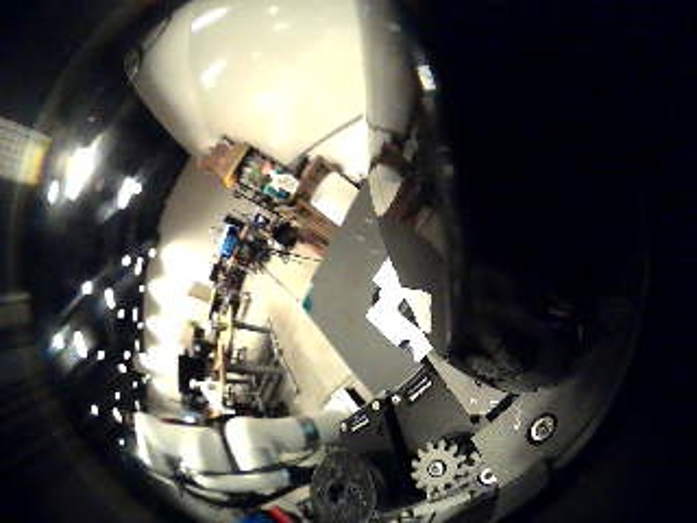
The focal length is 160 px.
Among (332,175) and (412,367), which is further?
(332,175)

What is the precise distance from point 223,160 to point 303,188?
4.316 feet

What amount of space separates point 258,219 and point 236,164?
2.98 meters

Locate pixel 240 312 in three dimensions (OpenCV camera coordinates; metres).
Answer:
(-2.928, 1.506, 3.928)

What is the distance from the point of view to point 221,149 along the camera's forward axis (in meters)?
1.40

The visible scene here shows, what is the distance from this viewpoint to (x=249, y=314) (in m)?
3.47

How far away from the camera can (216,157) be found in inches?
55.39

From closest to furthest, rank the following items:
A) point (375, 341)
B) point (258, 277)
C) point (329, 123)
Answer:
point (375, 341), point (329, 123), point (258, 277)

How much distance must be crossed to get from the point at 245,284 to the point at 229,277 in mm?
506

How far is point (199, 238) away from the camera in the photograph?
375.7 cm

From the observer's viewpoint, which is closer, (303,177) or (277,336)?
(303,177)

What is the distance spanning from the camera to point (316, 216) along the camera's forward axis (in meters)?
1.34

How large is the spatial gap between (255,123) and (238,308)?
4474 millimetres

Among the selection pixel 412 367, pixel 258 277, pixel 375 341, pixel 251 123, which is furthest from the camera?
pixel 258 277

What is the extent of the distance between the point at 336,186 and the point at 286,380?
218.8 centimetres

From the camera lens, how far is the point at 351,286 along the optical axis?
1.541 feet

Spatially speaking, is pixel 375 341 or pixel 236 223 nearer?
pixel 375 341

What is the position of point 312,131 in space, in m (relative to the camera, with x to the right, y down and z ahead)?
(-0.249, -0.903, 0.991)

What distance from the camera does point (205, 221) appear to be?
149.30 inches

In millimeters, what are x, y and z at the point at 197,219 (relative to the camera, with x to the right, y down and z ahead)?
(-4344, -1125, 3645)

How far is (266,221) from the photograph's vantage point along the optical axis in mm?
4163

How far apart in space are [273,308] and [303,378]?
1.47 meters

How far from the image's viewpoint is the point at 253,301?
3.58 metres
